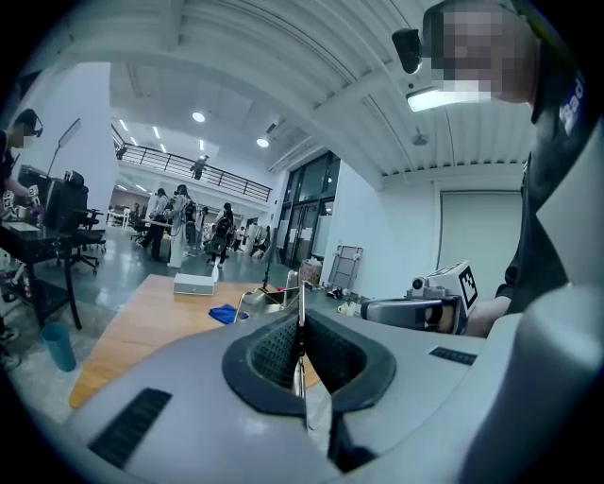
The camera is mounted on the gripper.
**Question:** How far away from the viewer does the point at <192, 303> sit, in meters? Digits only.
**Answer:** 0.61

**Question:** the depth at the point at <379, 185>, in meters? Digits only.
**Answer:** 2.59

**Question:** Estimate depth: the point at <360, 203>. Report lengths in meters. Digits only.
**Answer:** 3.01

**Question:** Estimate the distance from the camera to the point at <220, 120>. Report lengths in meters. Digits only.
**Answer:** 3.44

**Question:** Which one's nearer, the point at <380, 125> or the point at <411, 221>?
**Answer:** point at <380, 125>

**Question:** Guess how far the point at <342, 122> is from the lens. Report lengths in meters. Digits only.
**Answer:** 1.52

